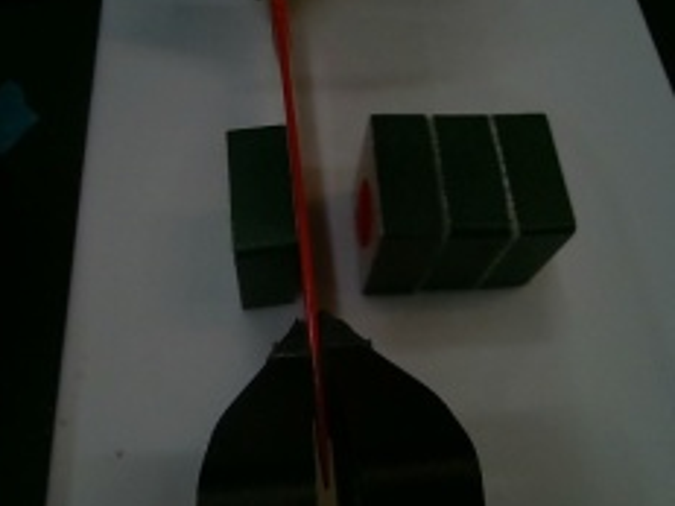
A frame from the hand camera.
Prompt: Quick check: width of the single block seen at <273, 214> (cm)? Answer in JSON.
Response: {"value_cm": 1.9}

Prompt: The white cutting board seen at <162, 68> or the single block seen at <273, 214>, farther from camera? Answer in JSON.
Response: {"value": "white cutting board"}

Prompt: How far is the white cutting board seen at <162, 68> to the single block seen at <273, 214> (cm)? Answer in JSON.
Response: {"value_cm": 10.7}

